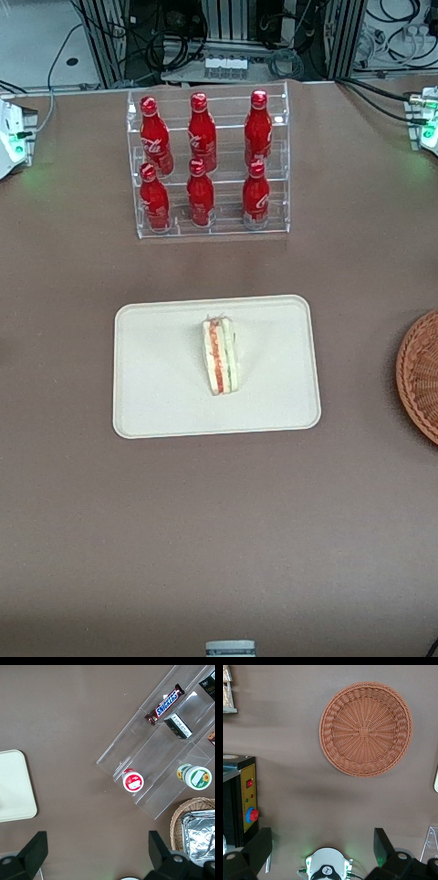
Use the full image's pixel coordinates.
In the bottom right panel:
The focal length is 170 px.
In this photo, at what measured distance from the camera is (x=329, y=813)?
68.8 centimetres

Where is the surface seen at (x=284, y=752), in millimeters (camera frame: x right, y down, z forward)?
(-165, -70, 634)

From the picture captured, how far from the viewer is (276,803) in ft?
2.260

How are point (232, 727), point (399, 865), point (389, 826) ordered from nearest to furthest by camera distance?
point (399, 865) < point (232, 727) < point (389, 826)

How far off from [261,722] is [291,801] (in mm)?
309

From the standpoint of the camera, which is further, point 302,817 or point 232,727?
point 302,817

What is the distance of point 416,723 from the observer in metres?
0.579

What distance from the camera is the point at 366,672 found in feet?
1.799

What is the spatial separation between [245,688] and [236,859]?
62.4cm

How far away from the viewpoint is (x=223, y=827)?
1.946 ft

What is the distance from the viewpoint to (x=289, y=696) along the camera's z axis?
0.582 metres

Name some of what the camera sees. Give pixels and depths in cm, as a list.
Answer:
- basket (366,729): 58.1 cm

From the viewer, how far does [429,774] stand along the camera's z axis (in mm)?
621

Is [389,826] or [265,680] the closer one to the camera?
[265,680]

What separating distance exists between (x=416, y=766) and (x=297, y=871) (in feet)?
2.181

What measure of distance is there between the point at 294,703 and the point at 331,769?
0.260m

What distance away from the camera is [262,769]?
655 mm

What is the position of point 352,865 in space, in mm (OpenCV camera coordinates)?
(95, 410, 749)
